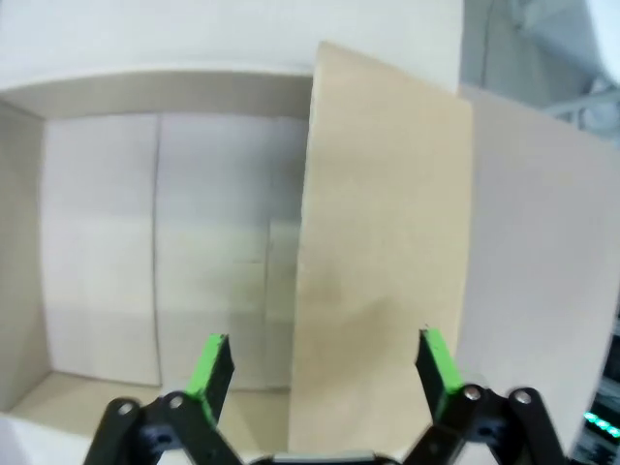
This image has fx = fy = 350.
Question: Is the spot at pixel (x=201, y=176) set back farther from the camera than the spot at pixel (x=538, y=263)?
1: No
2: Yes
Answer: 1: No

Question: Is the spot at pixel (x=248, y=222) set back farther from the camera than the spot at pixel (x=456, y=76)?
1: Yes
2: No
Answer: 1: Yes

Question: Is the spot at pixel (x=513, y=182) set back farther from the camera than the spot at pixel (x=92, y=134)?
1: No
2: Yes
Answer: 2: Yes

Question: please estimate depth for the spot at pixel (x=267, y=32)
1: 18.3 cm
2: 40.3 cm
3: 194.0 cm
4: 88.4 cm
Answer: 1: 18.3 cm

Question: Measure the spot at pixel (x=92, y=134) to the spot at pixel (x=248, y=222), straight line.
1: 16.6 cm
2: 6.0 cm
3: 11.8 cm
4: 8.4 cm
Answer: 1: 16.6 cm

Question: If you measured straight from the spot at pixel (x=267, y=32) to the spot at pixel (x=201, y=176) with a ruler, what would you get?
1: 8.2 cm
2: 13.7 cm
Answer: 2: 13.7 cm

